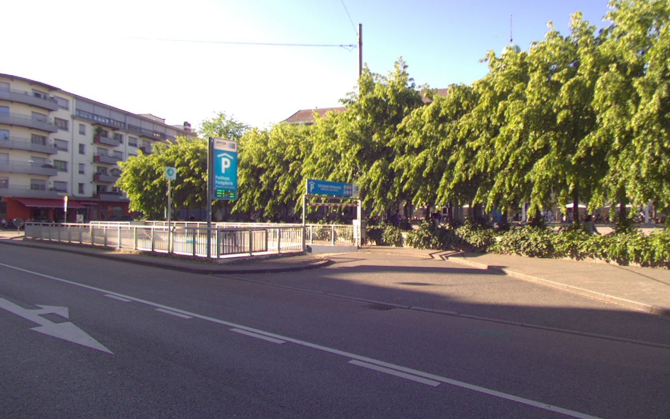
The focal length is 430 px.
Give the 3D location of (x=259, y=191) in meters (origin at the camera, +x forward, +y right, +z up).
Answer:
(28.37, -5.03, 1.18)

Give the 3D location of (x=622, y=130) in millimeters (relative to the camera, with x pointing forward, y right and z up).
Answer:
(11491, 7494, 2002)

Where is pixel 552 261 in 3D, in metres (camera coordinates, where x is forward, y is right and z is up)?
(13.46, 6.66, -1.56)

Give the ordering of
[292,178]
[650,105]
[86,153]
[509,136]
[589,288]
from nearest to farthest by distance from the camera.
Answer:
[589,288] < [650,105] < [509,136] < [292,178] < [86,153]

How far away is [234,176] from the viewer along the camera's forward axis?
1473 centimetres

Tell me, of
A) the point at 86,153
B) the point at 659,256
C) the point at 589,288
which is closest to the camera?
the point at 589,288

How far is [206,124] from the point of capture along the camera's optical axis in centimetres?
5223

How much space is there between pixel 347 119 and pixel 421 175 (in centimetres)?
681

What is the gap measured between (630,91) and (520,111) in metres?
2.78

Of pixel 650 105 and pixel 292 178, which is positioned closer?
pixel 650 105

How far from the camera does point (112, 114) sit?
66.6 metres

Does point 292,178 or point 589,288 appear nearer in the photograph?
point 589,288

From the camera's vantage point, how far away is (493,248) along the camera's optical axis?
620 inches

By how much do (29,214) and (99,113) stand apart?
18.9 meters

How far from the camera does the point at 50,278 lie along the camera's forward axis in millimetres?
10565

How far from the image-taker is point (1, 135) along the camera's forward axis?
50702 mm

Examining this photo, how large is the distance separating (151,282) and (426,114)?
12.0m

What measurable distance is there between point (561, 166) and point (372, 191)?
882 cm

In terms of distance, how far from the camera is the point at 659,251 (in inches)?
466

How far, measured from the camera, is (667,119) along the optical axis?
10.8m

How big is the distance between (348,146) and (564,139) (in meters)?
9.46

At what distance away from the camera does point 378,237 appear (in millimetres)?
20911

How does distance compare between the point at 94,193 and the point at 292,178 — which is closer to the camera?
the point at 292,178
